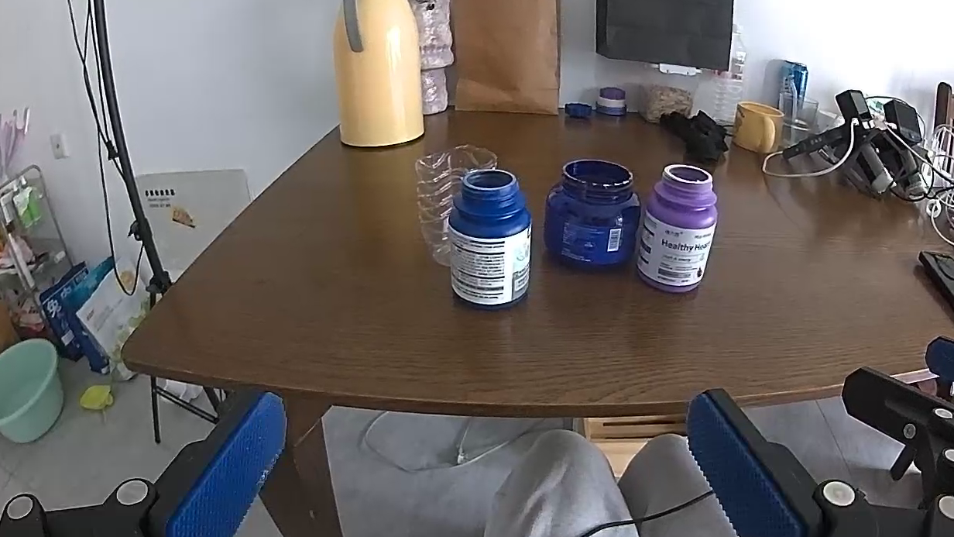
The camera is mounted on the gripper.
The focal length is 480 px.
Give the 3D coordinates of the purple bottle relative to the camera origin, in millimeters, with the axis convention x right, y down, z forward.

(155, -27, 353)

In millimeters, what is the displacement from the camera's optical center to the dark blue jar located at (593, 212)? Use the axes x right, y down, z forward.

(91, -34, 384)

